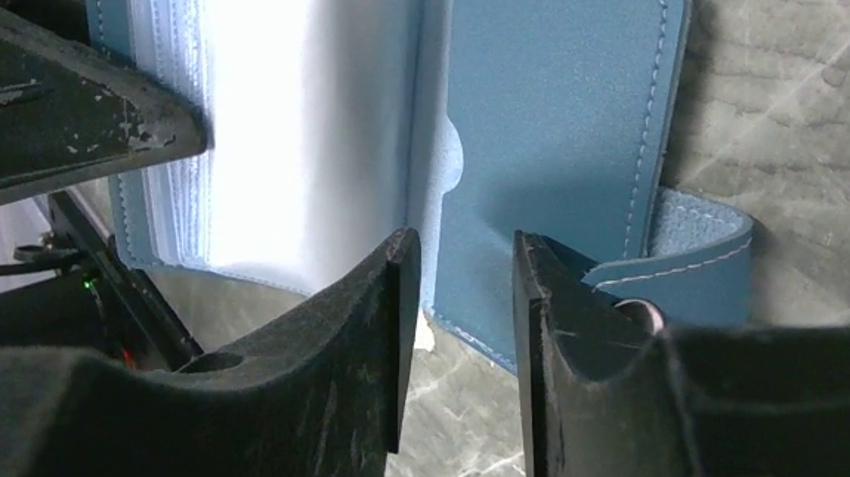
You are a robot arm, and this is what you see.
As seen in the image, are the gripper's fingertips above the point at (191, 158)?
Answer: No.
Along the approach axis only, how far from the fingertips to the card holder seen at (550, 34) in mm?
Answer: 24 millimeters.
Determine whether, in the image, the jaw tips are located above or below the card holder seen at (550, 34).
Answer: Below.
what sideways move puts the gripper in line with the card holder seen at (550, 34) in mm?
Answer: 18 millimeters to the right.
